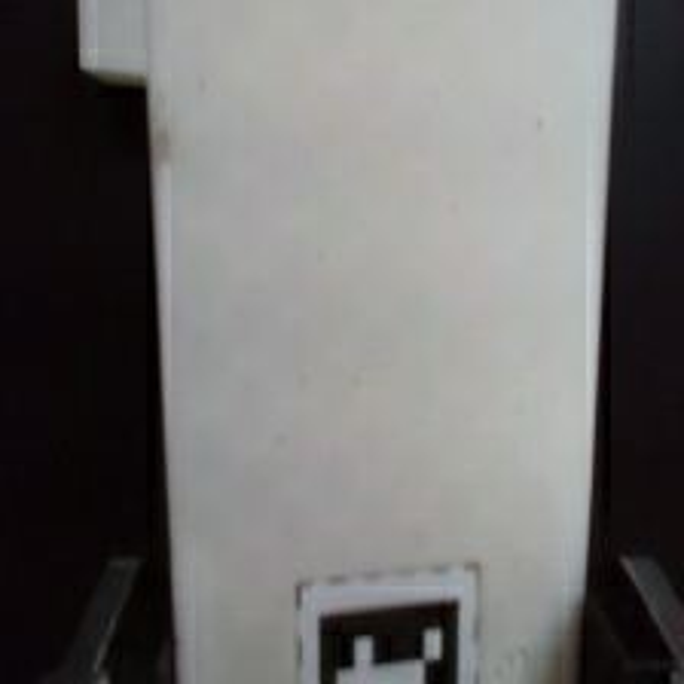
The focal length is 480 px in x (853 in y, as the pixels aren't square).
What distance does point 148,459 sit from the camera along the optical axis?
0.229 meters

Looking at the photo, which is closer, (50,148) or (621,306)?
(50,148)

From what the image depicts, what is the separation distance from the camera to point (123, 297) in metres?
0.217

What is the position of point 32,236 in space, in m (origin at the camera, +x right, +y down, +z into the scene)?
(-0.136, -0.024, 0.209)

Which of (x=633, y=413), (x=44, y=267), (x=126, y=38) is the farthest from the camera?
(x=633, y=413)

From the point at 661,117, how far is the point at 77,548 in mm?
304

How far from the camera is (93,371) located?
0.218 meters

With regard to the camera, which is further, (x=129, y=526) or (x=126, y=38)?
(x=129, y=526)

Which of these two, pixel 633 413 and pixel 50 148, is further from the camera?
pixel 633 413

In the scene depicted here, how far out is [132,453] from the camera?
225 millimetres

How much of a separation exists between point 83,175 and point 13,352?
0.054 meters

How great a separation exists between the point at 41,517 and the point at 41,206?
0.262 ft

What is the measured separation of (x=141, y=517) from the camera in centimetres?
22.9

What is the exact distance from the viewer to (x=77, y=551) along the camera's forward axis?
226 millimetres

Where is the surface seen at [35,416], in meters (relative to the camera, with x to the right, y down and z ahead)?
(-0.139, 0.020, 0.216)

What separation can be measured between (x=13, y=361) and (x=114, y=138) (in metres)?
0.071

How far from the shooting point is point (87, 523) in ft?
0.739

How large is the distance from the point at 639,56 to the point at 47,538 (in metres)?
0.308

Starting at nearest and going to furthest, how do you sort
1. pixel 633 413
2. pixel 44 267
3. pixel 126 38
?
pixel 126 38, pixel 44 267, pixel 633 413

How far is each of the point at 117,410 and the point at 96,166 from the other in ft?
0.203

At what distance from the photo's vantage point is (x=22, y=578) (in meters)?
0.223

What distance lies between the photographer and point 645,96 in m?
0.236

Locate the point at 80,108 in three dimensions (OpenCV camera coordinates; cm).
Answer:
(-11.3, -5.5, 20.6)
